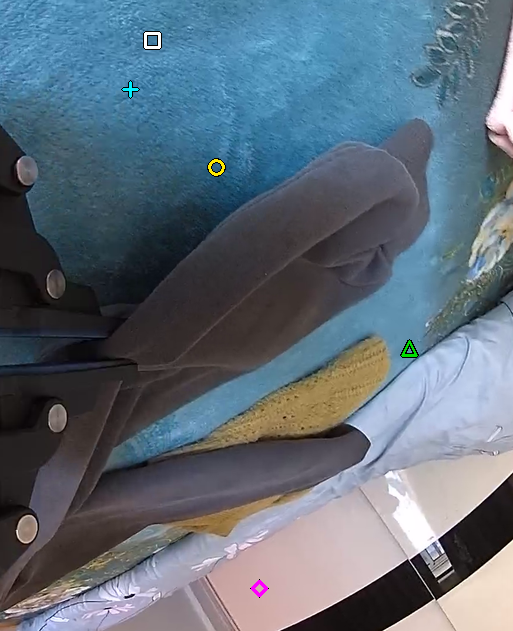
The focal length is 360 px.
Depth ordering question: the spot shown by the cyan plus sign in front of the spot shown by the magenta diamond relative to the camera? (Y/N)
Y.
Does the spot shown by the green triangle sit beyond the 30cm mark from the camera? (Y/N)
Y.
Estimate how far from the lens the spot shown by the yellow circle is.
13.1cm.
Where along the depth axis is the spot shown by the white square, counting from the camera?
8.3cm.
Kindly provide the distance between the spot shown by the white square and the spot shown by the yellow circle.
5.7cm.
